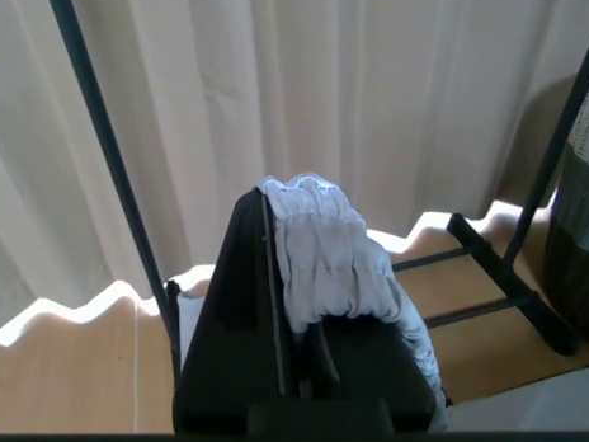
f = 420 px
Q: what depth is the spot at pixel (201,197) at
A: 771 millimetres
Q: I want to know how far the spot at pixel (119,85) is from the spot at pixel (217,93).
A: 154 millimetres
Q: Could you estimate how far the spot at pixel (85,136) is from the camera?
A: 620 millimetres
Q: What's the z-distance of the spot at pixel (119,85) from the camera?
A: 577 millimetres
Q: Is the spot at pixel (93,240) further back in the scene than the spot at pixel (576,327)? Answer yes or no.
A: No
Q: Between the spot at pixel (576,327) and the spot at pixel (85,136), what's the distance?
A: 996 millimetres
